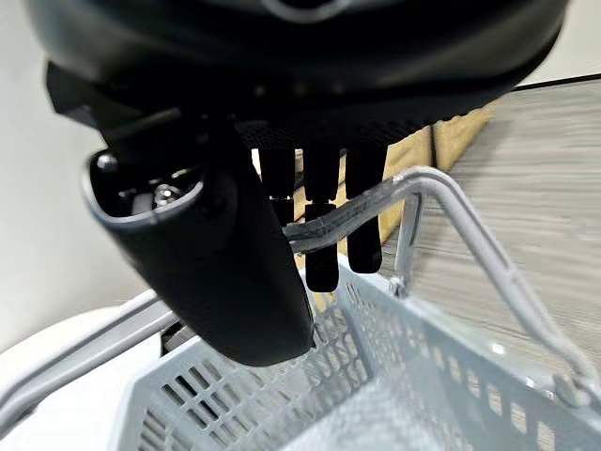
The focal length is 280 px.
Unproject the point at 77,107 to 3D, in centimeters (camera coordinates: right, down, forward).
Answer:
(-4.2, -2.4, 5.4)

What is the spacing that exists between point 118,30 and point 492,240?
14.7cm

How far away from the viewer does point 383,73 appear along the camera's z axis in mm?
49

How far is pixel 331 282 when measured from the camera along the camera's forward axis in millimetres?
136

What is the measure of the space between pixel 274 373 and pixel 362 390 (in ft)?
0.408

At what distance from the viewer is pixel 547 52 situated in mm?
59

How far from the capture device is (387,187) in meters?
0.108

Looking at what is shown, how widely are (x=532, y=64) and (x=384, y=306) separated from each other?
0.821 ft

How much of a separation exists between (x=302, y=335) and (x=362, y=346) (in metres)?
0.314

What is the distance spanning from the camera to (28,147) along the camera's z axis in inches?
32.79

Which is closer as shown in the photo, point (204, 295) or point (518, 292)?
point (204, 295)

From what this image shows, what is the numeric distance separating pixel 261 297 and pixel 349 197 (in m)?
0.068

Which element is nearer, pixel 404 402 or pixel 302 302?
pixel 302 302

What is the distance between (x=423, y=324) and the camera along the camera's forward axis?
9.12 inches

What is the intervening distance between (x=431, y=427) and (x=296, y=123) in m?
0.361

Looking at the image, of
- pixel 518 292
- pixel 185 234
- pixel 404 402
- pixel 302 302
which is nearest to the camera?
pixel 185 234

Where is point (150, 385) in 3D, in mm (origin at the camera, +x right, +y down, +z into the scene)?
(-153, 156, 293)

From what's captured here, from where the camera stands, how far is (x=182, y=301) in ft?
0.212

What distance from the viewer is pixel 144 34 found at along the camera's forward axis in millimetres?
43

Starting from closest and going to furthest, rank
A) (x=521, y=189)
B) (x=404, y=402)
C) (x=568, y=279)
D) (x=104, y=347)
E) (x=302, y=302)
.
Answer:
1. (x=302, y=302)
2. (x=104, y=347)
3. (x=404, y=402)
4. (x=568, y=279)
5. (x=521, y=189)

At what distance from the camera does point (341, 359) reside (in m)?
0.375

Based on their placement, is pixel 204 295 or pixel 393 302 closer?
pixel 204 295

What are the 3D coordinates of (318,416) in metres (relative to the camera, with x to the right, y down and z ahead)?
(0.025, 0.237, 0.370)
